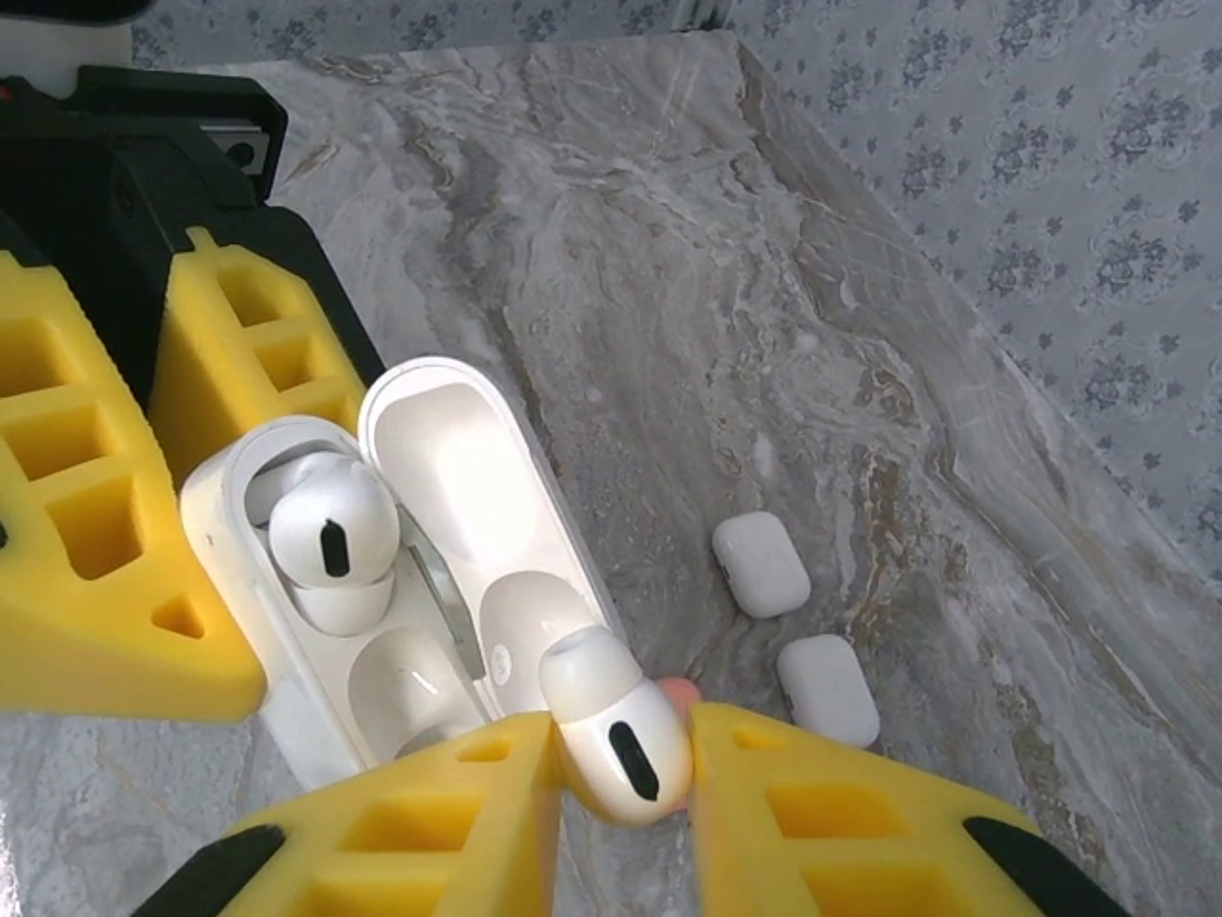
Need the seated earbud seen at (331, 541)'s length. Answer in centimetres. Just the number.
2.3
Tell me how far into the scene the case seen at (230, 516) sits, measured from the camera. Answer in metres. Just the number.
0.088
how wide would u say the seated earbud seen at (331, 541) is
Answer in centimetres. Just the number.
1.5
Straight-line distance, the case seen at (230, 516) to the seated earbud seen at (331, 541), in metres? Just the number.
0.013
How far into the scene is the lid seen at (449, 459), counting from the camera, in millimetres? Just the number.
102
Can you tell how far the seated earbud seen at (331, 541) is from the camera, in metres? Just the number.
0.087
